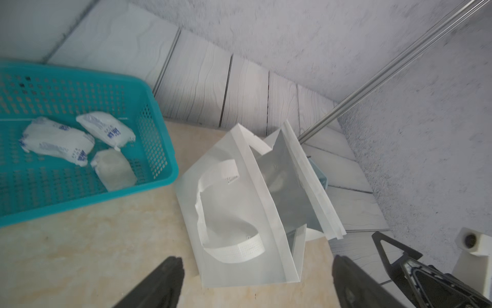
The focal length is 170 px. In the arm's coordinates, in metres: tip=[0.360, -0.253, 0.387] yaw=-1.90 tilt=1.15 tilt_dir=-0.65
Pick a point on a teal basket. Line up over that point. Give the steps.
Teal basket: pixel (64, 189)
Going straight down, the gripper lands at: (148, 276)
Offset right in the picture: about -0.188 m
Offset up in the picture: about 0.133 m
Picture right, in the arm's axes = (cos(yaw), sin(yaw)) = (cos(-1.90), sin(-1.90)) = (-0.323, -0.946)
Picture up, in the arm's axes = (-sin(yaw), cos(yaw)) = (0.946, -0.323)
Move = offset right * picture right + offset up * picture up = -0.188 * (-0.323, -0.946) + 0.133 * (0.946, -0.323) = (0.187, 0.135) m
Goal = tip + move = (0.360, -0.253) + (0.187, 0.135) = (0.547, -0.118) m
Distance to move = sqrt(0.187^2 + 0.135^2) = 0.231 m
Lined up already (within 0.02 m)? 0.231 >= 0.02, so no
